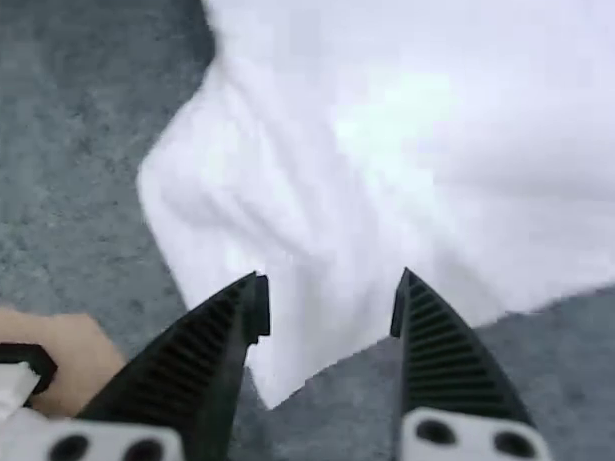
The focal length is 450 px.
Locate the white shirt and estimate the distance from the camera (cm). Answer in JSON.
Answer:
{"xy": [405, 143], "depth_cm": 15.2}

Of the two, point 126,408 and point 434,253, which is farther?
point 434,253

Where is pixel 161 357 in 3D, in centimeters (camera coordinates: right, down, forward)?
(-3.0, 2.6, 9.4)

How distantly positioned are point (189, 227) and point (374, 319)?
8.0cm

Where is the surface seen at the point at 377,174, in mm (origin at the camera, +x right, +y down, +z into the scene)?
(24, -19, 156)

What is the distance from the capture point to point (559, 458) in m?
0.220

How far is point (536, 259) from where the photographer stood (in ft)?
0.564

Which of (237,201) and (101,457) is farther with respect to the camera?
(237,201)

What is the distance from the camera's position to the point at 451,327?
10.5 centimetres

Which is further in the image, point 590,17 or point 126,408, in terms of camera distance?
point 590,17

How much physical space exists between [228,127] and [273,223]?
0.121 feet

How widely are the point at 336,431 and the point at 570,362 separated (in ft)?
0.342

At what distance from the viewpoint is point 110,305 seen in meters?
0.170

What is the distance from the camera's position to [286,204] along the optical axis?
0.158m

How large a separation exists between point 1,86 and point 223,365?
0.113 m

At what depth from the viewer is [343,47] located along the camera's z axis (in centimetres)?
13.8

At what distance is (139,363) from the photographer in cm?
9.2

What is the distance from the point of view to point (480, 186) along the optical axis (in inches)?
6.29
